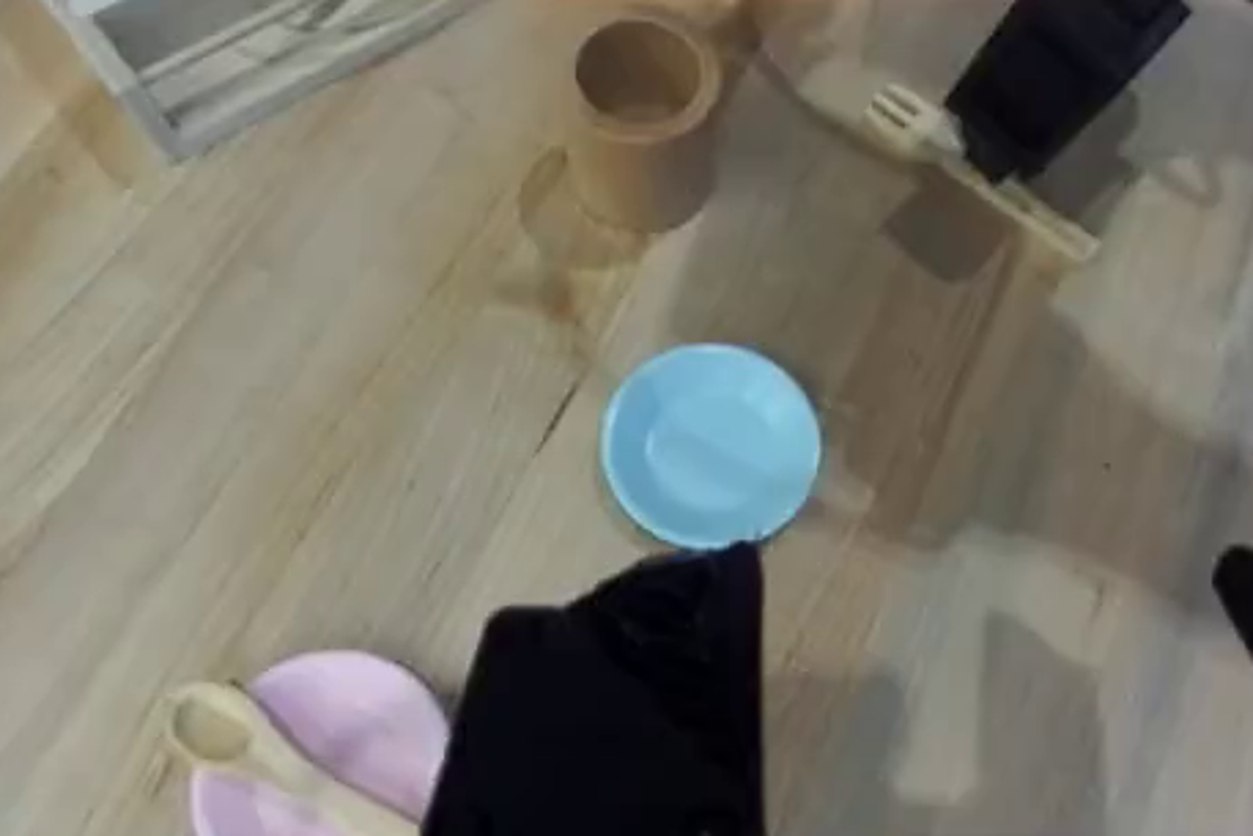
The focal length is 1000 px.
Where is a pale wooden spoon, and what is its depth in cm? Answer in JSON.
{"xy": [228, 741], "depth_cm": 30.8}
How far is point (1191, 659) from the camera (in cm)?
36.7
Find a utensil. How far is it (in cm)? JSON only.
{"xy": [911, 124], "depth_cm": 42.5}
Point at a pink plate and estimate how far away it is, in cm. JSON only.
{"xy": [355, 708], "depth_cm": 32.3}
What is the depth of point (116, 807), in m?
0.314
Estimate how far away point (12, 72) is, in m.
0.390
